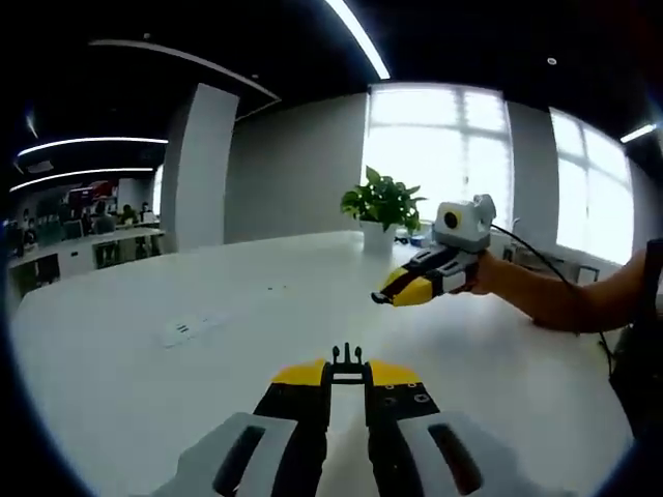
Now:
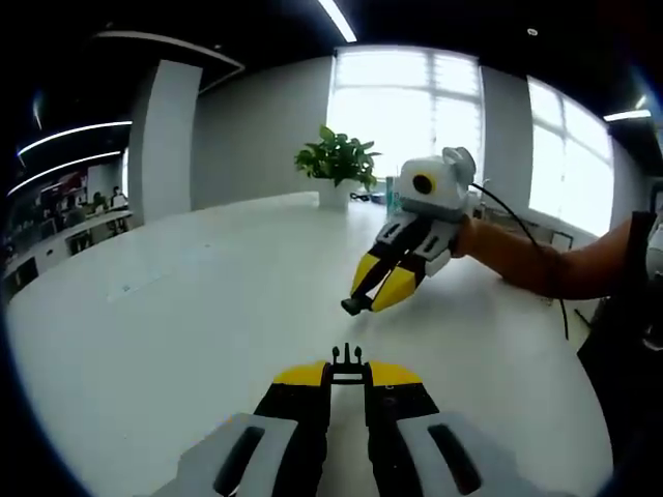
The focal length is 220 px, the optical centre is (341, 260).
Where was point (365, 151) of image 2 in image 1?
[411, 196]
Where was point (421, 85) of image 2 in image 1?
[451, 123]
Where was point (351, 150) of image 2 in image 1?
[397, 194]
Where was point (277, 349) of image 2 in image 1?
hidden
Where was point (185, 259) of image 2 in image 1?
[250, 300]
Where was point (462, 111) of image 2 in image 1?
[491, 149]
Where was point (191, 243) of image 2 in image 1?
[248, 282]
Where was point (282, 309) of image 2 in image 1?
hidden
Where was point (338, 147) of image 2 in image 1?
[384, 190]
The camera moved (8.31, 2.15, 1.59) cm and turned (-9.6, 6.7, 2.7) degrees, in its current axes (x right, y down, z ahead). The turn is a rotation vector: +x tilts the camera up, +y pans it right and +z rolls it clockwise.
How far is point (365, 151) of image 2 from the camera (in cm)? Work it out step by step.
Match in image 1: (411, 196)
Lens distortion: too large to triangulate
Depth by eye ≈ 87.6 cm
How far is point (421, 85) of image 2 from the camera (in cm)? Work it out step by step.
Match in image 1: (451, 123)
Lens distortion: too large to triangulate
Depth by eye ≈ 170.2 cm
